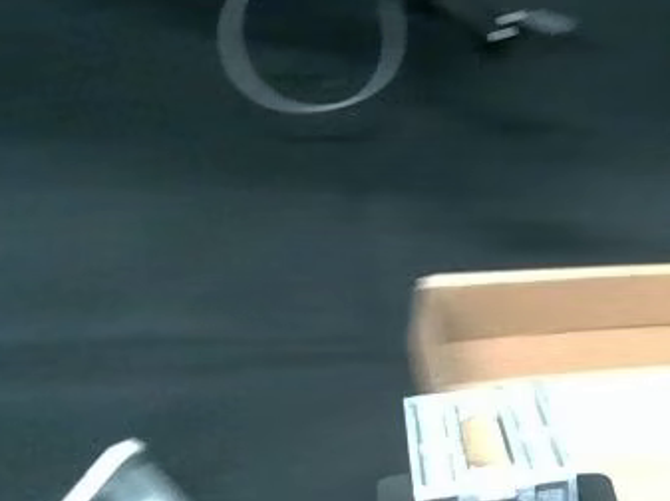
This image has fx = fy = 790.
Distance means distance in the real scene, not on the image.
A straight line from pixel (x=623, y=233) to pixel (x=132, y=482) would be 26.1 centimeters long.
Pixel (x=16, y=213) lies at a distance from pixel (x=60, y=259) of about 3.6 centimeters.
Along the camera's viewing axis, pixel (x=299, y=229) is 38.1 centimeters out.
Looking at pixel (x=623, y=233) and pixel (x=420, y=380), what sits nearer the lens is pixel (x=420, y=380).
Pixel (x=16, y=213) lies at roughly 38.0 centimeters from the camera.
